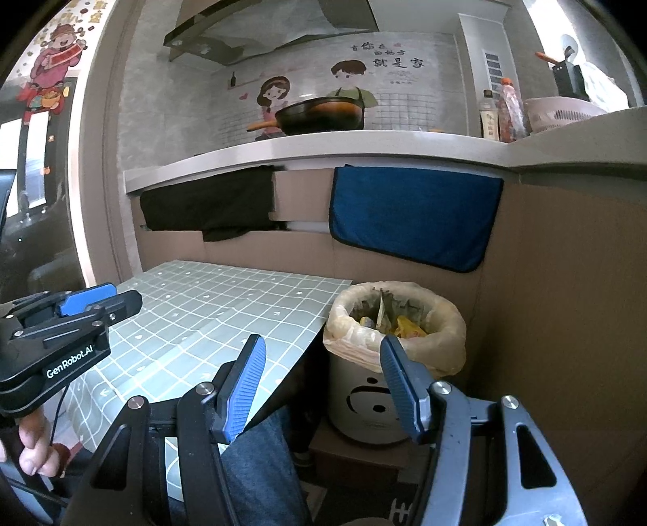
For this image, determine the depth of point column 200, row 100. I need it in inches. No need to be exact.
41 in

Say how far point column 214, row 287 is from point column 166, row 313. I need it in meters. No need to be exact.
0.15 m

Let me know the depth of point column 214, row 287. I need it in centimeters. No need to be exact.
58 cm

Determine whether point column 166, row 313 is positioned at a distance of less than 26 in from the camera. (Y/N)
Y

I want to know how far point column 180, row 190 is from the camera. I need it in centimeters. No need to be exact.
70 cm

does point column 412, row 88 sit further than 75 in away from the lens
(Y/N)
N

